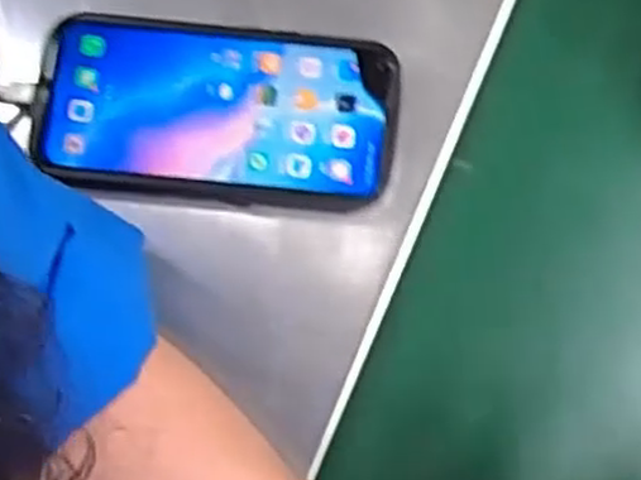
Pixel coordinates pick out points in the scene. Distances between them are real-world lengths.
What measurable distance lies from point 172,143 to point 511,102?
161 mm

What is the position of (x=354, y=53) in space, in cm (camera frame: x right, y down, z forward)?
(1.6, -8.6, 41.5)

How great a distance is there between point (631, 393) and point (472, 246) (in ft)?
0.338

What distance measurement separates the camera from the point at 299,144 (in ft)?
1.341

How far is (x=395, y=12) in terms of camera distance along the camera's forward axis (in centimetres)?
45.3

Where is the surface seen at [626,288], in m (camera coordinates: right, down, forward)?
(0.148, 0.024, 0.429)

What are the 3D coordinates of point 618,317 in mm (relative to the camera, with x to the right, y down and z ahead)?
(144, 38, 428)

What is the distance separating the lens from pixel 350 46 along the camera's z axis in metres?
0.417

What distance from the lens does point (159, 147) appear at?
0.411 metres

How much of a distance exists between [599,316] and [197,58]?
22.5 centimetres

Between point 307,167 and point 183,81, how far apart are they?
0.229 feet

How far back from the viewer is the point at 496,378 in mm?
427

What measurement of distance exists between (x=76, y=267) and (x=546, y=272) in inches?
8.70

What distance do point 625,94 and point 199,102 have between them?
20.6cm

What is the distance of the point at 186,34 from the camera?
0.423 metres

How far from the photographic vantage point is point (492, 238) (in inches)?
17.04

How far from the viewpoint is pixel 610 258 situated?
0.430 meters

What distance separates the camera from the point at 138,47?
1.394ft
